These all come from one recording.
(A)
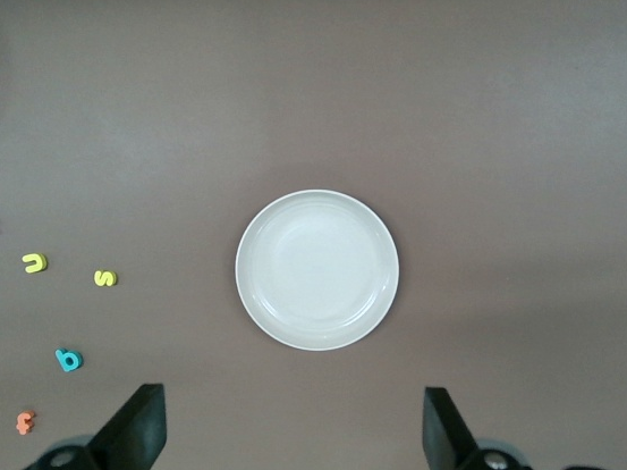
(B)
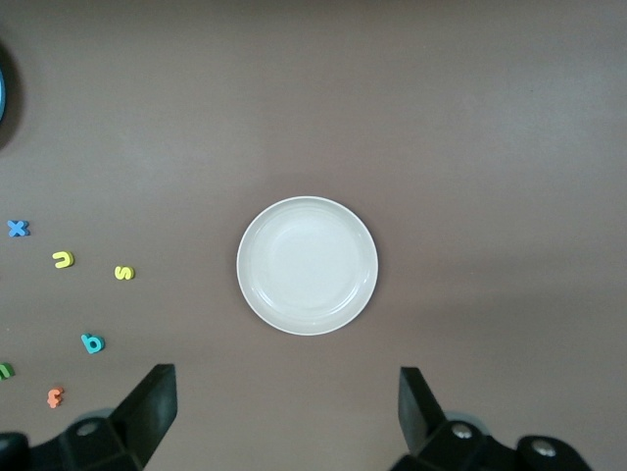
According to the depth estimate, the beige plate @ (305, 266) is 552 millimetres from the camera.
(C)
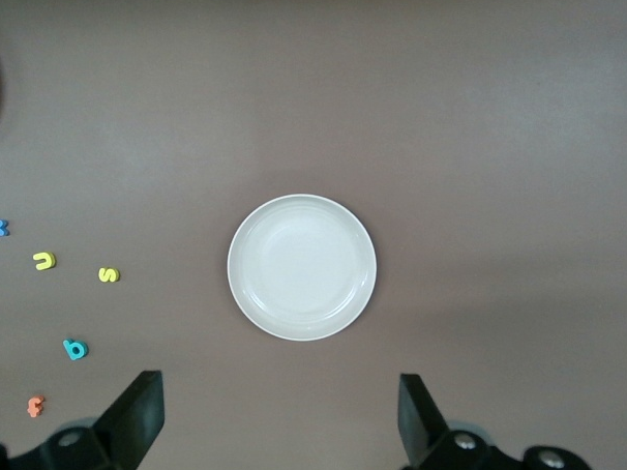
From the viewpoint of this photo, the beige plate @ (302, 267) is 552 millimetres away.
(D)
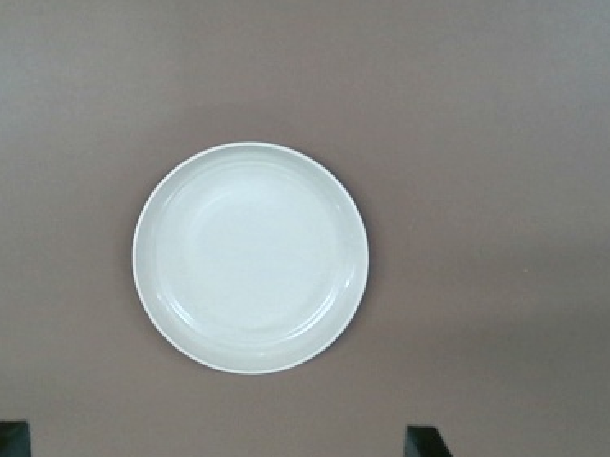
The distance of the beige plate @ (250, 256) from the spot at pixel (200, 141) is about 108 millimetres.
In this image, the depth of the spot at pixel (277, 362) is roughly 554 millimetres.
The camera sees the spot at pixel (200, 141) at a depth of 540 millimetres.
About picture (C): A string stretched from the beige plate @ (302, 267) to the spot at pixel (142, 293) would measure 233 millimetres.
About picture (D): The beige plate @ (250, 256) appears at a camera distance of 551 millimetres.
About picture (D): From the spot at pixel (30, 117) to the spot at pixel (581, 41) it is 471 millimetres.
